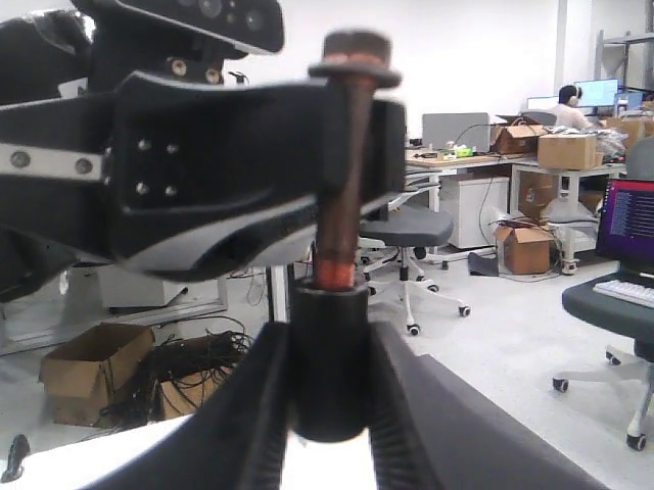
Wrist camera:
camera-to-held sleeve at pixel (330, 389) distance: 10 centimeters.
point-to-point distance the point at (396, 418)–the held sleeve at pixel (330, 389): 2 centimeters.
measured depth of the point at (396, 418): 8 centimeters.
